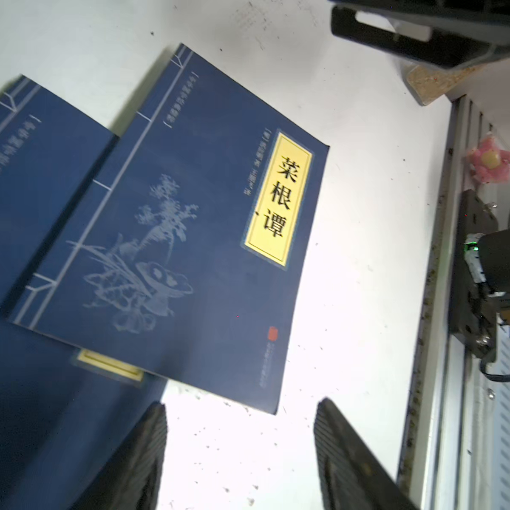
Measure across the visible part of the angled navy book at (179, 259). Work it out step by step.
Physical size ≈ 18.2 cm
Edge pixels: (141, 368), (241, 86)
Size in the image = sqrt((241 - 141)^2 + (368 - 86)^2) = 299 px
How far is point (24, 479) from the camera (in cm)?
10.8
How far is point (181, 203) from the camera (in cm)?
16.0
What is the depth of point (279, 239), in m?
0.19
